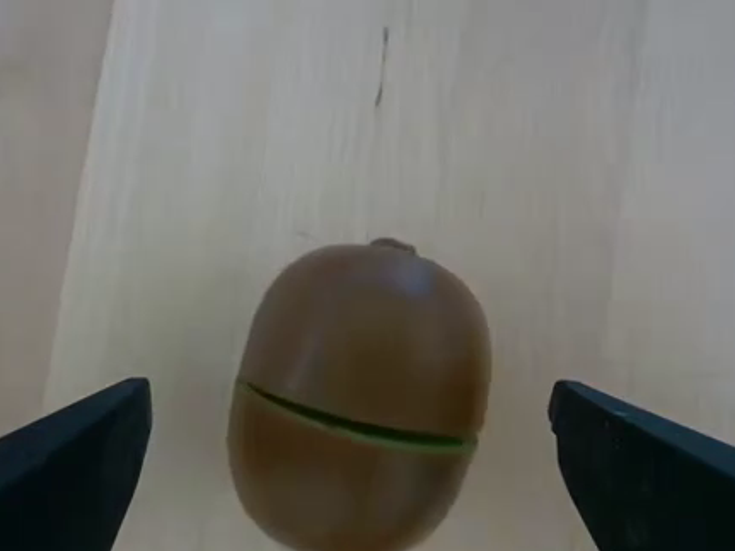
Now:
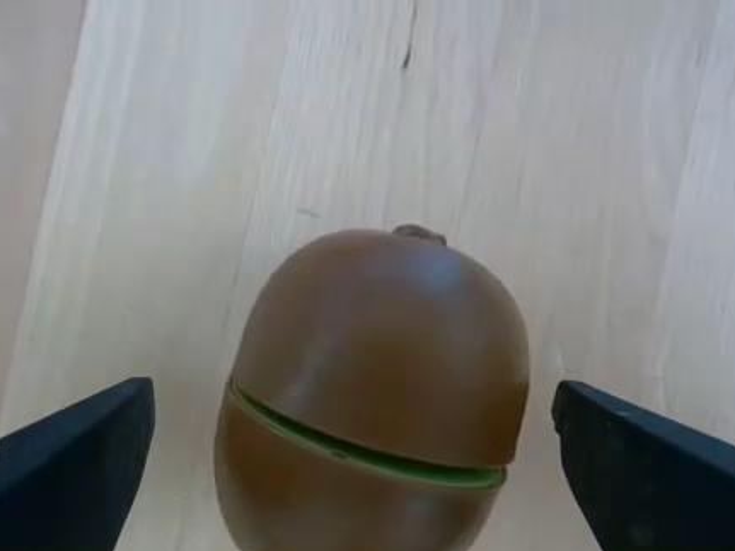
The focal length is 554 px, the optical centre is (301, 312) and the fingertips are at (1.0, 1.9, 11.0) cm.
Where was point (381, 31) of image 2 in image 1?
[354, 77]
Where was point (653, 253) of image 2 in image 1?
[603, 252]
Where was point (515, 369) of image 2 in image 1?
[479, 354]
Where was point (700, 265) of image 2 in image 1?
[642, 262]
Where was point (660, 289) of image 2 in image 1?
[610, 284]
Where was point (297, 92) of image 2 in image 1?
[285, 132]
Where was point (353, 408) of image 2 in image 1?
[342, 389]
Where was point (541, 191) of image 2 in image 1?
[501, 204]
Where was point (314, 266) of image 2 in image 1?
[304, 277]
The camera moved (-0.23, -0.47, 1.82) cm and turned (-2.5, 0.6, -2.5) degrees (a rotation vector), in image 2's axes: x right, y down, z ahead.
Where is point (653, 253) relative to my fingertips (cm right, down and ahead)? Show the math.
Same point in image 1: (603, 252)
Lens distortion: small
With the camera's turn undone = (603, 252) rotated by (2.5, -0.6, 2.5) degrees = (600, 241)
Parallax in x = 600 - 653 = -53 px
Pixels from centre = 600 - 301 = 299 px
Depth = (focal length · move right - pixels from centre · move ahead) / parallax = (554 · (-0.23) - 299 · 1.82) / (-53) = (-127.42 - 544.18) / (-53) = -671.6 / (-53) = 12.7 cm
Right of the camera = (x - centre x) · depth / focal length = (653 - 301) · 12.7 / 554 = 8.1 cm
Down from the camera = (y - centre y) · depth / focal length = (253 - 312) · 12.7 / 554 = -1.4 cm
From the fingertips = (right, down, depth) - fingertips = (8.1, -1.4, 12.7) - (1.0, 1.9, 11.0) = (7.1, -3.3, 1.7) cm
Is that point where the fingertips would close? no
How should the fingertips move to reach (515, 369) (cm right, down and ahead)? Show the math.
Same point in image 1: (479, 354)
Lens distortion: small
With the camera's turn undone = (479, 354) rotated by (2.5, -0.6, 2.5) degrees = (471, 337)
Parallax in x = 471 - 515 = -44 px
Pixels from centre = 471 - 301 = 170 px
Depth = (focal length · move right - pixels from centre · move ahead) / parallax = (554 · (-0.23) - 170 · 1.82) / (-44) = (-127.42 - 309.4) / (-44) = -436.82 / (-44) = 9.9 cm
Right of the camera = (x - centre x) · depth / focal length = (515 - 301) · 9.9 / 554 = 3.8 cm
Down from the camera = (y - centre y) · depth / focal length = (369 - 312) · 9.9 / 554 = 1.0 cm
From the fingertips = (right, down, depth) - fingertips = (3.8, 1.0, 9.9) - (1.0, 1.9, 11.0) = (2.8, -0.9, -1.1) cm
Is that point where the fingertips would close? maybe
